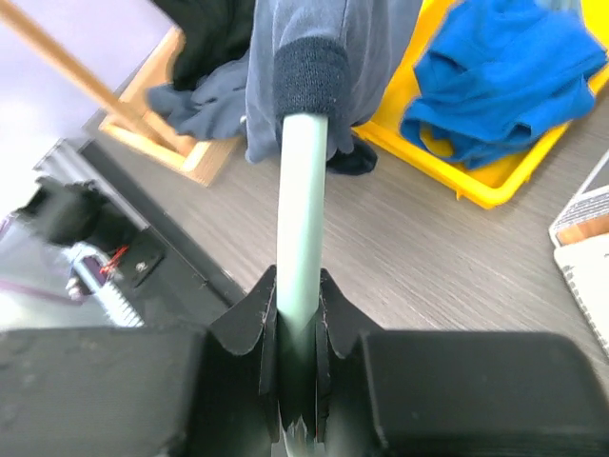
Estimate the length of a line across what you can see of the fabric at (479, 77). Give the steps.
Physical size ≈ 18.6 cm
Endpoints: (420, 60), (589, 110)
Size in the image = √((589 − 420)² + (110 − 60)²) = 176 px
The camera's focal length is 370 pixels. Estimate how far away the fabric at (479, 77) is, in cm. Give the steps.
Distance from the camera = focal length × physical size ÷ size in the image = 370 × 18.6 ÷ 176 = 39.1 cm
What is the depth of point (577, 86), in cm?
35.2
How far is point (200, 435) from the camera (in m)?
0.041
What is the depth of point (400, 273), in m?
0.429
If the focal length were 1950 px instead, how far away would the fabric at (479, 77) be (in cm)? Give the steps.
Distance from the camera = focal length × physical size ÷ size in the image = 1950 × 18.6 ÷ 176 = 206.1 cm
